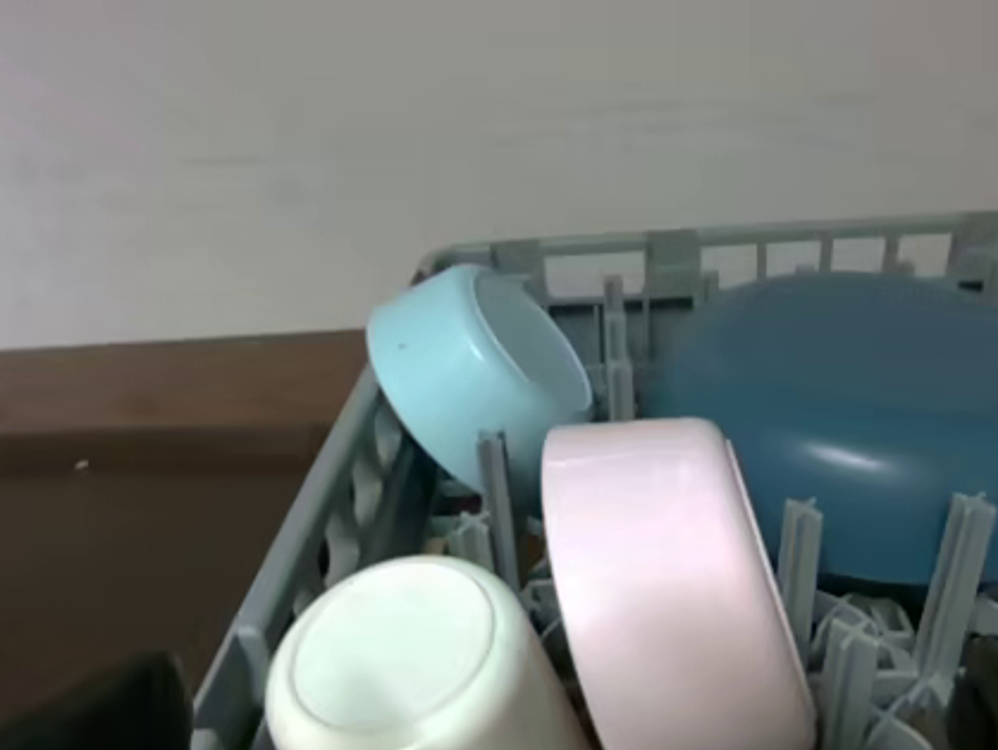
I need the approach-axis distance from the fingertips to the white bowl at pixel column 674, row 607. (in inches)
approximately 2.9 in

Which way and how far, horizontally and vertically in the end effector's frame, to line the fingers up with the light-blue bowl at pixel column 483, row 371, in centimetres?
3.3 cm left, 4.1 cm down

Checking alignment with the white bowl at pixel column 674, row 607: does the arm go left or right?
right

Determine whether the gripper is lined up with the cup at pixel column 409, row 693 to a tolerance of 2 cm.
no

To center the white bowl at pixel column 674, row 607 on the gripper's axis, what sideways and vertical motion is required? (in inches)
1.0 in right, 1.6 in down

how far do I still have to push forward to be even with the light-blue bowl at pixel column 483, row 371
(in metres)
approximately 0.229 m

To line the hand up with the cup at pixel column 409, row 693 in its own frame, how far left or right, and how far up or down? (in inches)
1.2 in left, 1.6 in down

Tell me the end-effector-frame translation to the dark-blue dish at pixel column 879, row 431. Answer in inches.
4.4 in right, 1.7 in down, 7.0 in forward

